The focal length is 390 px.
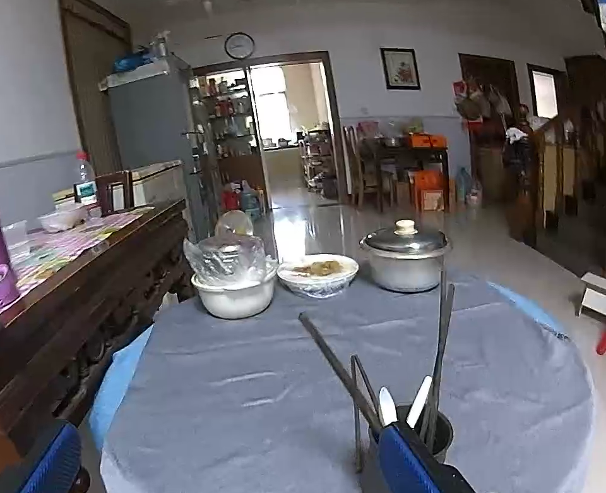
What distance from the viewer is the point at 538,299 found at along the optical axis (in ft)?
6.736

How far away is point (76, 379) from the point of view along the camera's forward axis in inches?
19.94

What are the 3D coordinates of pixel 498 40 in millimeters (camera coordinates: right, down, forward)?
(2891, -3015, 4455)

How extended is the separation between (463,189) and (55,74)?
14.900 ft

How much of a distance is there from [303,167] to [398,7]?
268.3 centimetres

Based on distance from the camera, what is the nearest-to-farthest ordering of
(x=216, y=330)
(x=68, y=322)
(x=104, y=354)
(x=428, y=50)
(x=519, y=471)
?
(x=519, y=471), (x=68, y=322), (x=104, y=354), (x=216, y=330), (x=428, y=50)

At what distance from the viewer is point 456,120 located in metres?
4.796

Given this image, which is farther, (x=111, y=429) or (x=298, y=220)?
(x=298, y=220)

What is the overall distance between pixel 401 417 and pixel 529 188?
3.394m

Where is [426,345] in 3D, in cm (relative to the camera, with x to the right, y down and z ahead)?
(21.8, 16.0, 63.2)

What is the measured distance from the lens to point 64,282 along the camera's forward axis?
503 mm

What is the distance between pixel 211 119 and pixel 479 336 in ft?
15.506

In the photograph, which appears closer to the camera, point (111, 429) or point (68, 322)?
point (111, 429)

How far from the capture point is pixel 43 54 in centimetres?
191.2

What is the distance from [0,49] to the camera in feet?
4.808

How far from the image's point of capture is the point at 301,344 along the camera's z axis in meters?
0.666

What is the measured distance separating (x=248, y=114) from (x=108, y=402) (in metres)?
4.730

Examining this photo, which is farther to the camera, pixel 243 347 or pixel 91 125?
pixel 91 125

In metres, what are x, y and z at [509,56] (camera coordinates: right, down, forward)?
(3.071, -2.820, 4.532)

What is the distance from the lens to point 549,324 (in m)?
0.645

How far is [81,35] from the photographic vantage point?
97.79 inches

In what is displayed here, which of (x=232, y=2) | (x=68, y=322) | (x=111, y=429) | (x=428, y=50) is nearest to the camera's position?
(x=111, y=429)

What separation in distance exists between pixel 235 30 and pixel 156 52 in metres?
1.936
